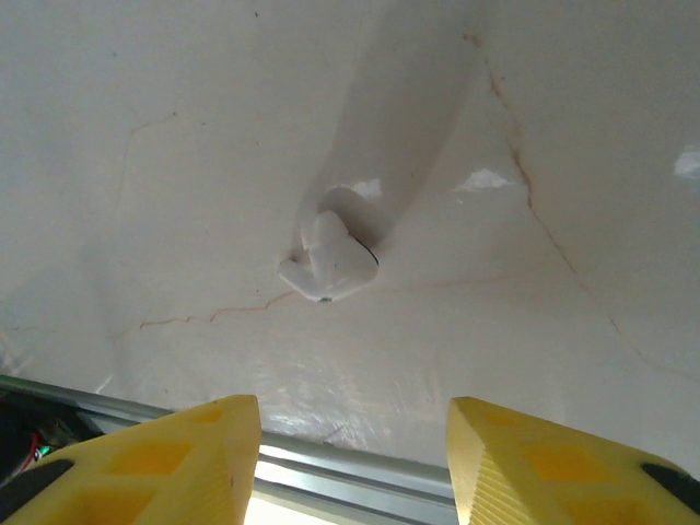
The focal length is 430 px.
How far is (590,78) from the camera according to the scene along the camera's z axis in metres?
0.07

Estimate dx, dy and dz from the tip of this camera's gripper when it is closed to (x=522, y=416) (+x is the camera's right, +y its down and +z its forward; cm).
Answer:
(3.1, -0.5, -1.4)

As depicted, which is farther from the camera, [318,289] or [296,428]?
[296,428]

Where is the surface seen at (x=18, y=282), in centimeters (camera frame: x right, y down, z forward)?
(-16.6, 1.0, 21.4)

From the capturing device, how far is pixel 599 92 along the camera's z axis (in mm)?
73

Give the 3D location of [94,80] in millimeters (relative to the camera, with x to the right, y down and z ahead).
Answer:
(-68, -49, 115)

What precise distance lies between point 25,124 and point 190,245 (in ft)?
0.21

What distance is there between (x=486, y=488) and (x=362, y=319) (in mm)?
67

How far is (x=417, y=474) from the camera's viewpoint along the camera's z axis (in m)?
0.17

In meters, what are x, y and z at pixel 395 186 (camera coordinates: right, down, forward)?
(0.011, -0.018, 0.099)

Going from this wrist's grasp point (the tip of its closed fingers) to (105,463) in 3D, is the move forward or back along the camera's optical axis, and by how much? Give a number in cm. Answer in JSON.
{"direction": "back", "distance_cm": 3.1}

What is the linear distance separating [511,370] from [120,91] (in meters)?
0.13

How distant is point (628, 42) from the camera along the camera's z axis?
6.8 centimetres

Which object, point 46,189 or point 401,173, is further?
point 46,189

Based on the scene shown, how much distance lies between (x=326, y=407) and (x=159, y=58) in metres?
0.13

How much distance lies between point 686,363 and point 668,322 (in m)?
0.01

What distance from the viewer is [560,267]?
0.10 metres

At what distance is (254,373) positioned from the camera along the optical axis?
6.94 inches

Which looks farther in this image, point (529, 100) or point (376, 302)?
point (376, 302)

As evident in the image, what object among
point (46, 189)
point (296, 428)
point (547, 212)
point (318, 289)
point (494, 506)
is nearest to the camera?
point (494, 506)

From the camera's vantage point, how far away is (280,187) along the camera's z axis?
0.11 m

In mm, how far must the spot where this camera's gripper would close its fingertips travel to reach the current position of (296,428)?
109

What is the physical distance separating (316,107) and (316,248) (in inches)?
1.37

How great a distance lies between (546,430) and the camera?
0.07 m

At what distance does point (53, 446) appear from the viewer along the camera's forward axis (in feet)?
1.13

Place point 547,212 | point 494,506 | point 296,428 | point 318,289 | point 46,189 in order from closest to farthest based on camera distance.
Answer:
point 494,506, point 547,212, point 318,289, point 46,189, point 296,428

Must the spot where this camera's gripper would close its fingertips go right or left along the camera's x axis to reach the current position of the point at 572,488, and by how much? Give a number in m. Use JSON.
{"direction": "right", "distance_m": 0.029}
